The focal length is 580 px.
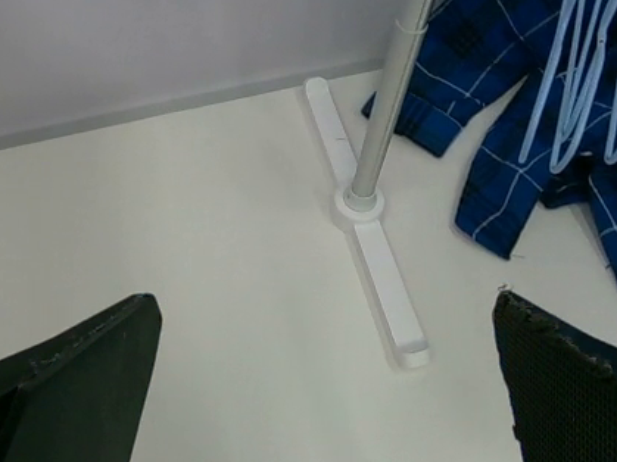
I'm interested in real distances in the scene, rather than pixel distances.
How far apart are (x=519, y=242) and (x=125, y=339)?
0.564 meters

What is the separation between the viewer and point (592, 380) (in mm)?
92

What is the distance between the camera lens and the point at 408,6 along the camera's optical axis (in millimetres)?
400

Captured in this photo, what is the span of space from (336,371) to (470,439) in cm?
13.4

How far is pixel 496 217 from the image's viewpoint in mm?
607

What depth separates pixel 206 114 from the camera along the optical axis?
0.703 meters

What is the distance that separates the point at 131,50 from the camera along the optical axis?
65.0 cm

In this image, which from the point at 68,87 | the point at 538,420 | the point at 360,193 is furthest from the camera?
the point at 68,87

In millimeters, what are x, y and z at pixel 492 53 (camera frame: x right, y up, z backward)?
(224, 216, -696)

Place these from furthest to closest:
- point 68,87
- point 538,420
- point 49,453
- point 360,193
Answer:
1. point 68,87
2. point 360,193
3. point 538,420
4. point 49,453

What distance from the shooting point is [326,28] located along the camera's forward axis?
0.712 metres

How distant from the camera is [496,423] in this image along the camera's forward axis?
520mm

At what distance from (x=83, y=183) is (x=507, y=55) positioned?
0.523m

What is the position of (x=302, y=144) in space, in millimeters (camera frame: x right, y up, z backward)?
(-7, 102, -682)

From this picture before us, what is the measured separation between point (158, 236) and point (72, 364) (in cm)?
52.3

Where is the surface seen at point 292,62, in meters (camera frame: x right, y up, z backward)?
(-0.021, 0.217, -0.741)

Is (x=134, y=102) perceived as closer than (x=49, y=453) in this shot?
No

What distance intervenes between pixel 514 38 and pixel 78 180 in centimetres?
53.7

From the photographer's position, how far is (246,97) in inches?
28.33

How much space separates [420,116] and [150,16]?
32.1cm

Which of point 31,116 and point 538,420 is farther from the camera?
point 31,116

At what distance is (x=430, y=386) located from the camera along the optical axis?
536 mm

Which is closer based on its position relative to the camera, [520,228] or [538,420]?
[538,420]
